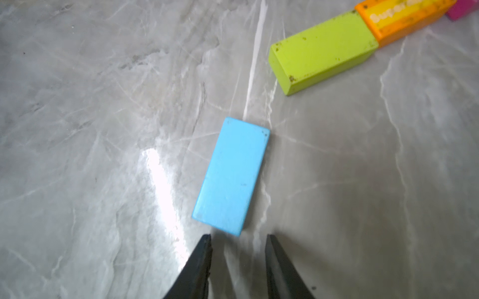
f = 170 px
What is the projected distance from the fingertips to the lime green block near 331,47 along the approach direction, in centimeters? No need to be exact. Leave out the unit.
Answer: 6
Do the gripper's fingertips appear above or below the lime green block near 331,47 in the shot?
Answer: below
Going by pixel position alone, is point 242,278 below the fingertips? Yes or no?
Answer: yes
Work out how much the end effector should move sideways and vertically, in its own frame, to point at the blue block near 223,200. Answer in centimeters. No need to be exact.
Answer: 1 to the left, 2 up
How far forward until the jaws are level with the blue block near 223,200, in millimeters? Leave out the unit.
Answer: 8
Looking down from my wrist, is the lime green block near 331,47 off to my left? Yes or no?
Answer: no
